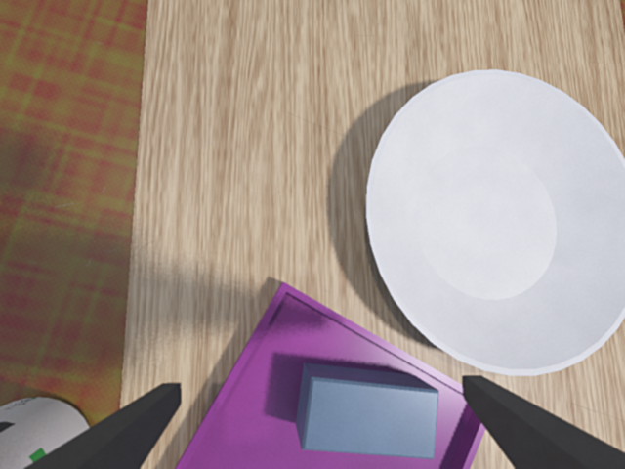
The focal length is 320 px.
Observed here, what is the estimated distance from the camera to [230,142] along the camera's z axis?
0.180 metres

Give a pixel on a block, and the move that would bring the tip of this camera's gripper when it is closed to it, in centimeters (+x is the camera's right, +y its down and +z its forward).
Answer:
(366,412), offset (2.1, 2.4, 2.9)

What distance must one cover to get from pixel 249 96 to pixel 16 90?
118 millimetres

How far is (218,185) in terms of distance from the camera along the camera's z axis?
17.6cm

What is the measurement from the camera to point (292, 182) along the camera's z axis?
0.598ft

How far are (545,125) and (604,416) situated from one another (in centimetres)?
17.7

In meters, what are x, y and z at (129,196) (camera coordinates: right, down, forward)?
(-0.095, -0.020, 0.169)

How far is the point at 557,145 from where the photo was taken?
19.8cm

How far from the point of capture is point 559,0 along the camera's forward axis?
23.1 centimetres

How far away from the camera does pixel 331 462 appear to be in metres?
0.163

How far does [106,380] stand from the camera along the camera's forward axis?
15.6 centimetres

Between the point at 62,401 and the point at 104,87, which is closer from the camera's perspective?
the point at 62,401

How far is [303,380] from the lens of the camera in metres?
0.160

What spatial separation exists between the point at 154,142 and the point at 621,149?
30.0cm

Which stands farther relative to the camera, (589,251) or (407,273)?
(589,251)

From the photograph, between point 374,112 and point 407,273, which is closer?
point 407,273

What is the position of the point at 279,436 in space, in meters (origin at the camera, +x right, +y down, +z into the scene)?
(-0.016, 0.100, 0.161)

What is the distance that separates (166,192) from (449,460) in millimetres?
207

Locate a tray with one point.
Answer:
(275, 389)

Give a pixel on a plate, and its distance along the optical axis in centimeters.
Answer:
[501, 222], 19.5 centimeters
